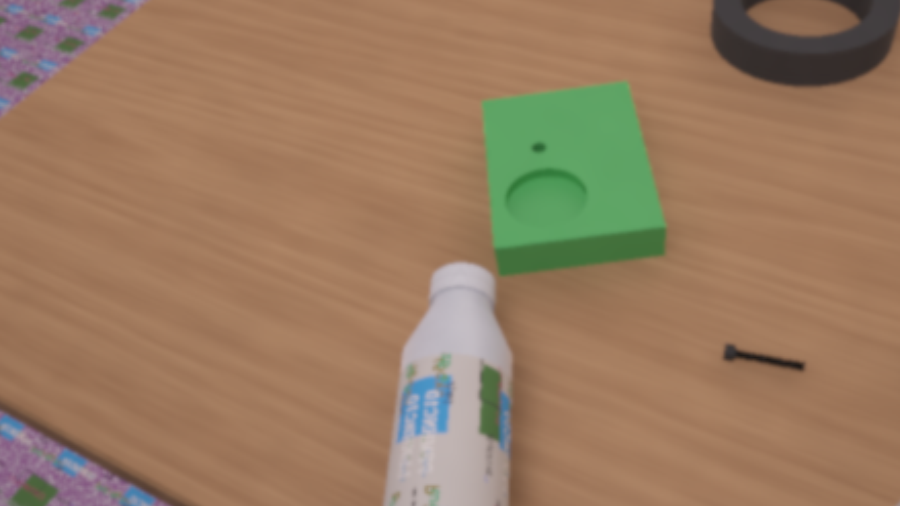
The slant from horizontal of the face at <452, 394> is 9°.
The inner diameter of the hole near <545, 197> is 42 millimeters.
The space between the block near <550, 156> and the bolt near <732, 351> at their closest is 61 millimeters.
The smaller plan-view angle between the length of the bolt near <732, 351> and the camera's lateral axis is 20°.
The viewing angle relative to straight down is 42°.
